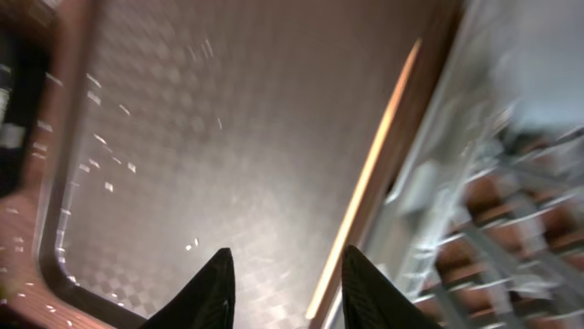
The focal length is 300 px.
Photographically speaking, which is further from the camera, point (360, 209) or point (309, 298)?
point (309, 298)

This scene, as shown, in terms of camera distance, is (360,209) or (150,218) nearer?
(360,209)

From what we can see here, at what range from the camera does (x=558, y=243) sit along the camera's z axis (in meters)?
0.218

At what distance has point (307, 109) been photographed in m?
0.244

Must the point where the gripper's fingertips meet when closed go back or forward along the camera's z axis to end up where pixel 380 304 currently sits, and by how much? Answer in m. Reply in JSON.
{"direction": "back", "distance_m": 0.028}

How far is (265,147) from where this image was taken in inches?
10.03

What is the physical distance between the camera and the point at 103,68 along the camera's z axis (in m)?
0.276

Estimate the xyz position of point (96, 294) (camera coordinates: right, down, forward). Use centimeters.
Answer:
(-20.4, 13.9, 31.0)

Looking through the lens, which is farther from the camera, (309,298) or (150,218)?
(150,218)

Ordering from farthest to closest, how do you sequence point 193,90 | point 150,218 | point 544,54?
point 150,218
point 193,90
point 544,54

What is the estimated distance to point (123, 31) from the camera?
0.267 meters

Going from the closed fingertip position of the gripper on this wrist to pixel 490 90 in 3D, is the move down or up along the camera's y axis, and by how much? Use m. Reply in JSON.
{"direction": "up", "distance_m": 0.073}

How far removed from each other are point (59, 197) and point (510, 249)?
1.364 feet

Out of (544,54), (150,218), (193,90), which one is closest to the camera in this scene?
(544,54)

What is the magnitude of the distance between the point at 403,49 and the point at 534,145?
11.5 cm

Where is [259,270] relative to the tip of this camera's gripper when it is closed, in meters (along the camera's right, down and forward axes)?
(-0.027, 0.063, 0.175)

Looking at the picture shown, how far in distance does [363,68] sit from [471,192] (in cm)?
12.8

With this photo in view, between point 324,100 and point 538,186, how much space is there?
16.9cm

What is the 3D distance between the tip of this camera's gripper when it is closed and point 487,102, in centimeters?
13.5

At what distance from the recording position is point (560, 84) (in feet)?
0.652

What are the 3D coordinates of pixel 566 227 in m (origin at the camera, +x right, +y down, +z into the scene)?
(0.206, 0.047, 0.218)

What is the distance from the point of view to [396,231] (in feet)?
0.600

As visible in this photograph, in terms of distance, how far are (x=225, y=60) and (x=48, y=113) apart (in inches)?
7.76

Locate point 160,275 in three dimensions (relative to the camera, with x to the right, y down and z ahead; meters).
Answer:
(-0.128, 0.111, 0.291)

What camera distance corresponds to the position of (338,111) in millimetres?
240

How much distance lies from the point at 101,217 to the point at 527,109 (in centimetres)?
37.8

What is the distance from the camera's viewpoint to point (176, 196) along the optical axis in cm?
27.7
